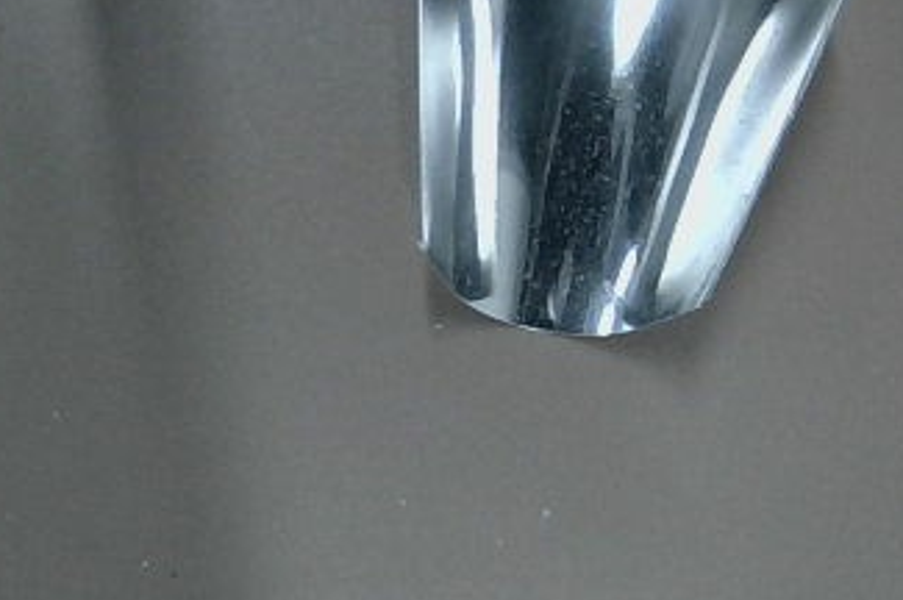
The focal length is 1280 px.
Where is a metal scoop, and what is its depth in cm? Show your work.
Position in the image: (640, 31)
Endpoints: (418, 47), (823, 47)
Span in the image = 823 - 418 = 405 px
Actual span ~ 9.2 cm
Depth = focal length * actual span / span in the image = 1280 * 9.2 / 405 = 29.1 cm
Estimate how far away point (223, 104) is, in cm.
31.9
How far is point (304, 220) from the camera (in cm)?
32.0
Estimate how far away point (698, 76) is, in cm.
29.4
